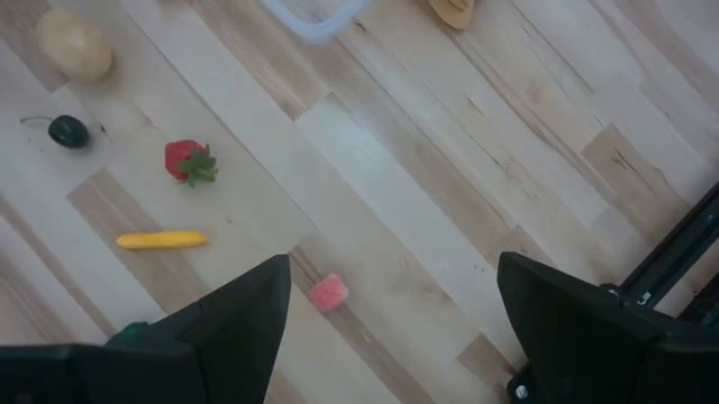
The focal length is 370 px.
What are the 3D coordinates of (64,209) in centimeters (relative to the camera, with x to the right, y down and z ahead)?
(-23.7, 0.4, 28.8)

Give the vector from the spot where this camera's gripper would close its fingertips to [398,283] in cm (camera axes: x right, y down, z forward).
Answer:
(2.0, 4.7, 19.4)

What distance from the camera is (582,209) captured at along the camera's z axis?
32.3 cm

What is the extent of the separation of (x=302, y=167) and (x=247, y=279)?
22.8cm

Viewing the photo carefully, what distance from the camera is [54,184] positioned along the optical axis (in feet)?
0.950

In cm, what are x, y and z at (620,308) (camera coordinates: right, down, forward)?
(5.0, 2.0, 6.9)

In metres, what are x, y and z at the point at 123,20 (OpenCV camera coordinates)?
(-0.203, -0.157, 0.307)

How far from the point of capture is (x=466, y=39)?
1.083 feet

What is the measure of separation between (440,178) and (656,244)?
0.206m

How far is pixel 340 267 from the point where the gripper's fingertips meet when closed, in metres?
0.196

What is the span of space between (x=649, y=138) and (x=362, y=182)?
27.1cm

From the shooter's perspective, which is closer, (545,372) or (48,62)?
(545,372)

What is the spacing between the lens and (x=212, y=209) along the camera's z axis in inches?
11.71

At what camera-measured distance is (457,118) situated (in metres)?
0.322

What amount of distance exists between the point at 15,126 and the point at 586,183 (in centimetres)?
48.5

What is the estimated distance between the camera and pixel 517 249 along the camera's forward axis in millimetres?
314

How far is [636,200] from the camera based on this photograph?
12.90 inches

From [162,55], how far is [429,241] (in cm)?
27.6

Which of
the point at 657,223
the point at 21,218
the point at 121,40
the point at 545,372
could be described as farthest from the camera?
the point at 657,223

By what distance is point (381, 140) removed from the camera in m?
0.314

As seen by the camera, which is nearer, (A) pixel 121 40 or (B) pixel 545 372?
(B) pixel 545 372

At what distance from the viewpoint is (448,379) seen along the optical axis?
298mm

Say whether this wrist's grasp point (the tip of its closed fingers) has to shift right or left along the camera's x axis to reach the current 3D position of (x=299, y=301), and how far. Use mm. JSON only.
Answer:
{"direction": "left", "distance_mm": 60}

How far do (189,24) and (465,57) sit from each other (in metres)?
0.244

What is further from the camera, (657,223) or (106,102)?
(657,223)

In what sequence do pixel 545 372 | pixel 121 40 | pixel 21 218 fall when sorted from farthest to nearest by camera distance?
pixel 121 40 > pixel 21 218 > pixel 545 372

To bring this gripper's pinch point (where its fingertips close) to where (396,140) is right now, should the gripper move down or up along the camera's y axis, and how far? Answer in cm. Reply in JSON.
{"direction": "up", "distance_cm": 7.4}
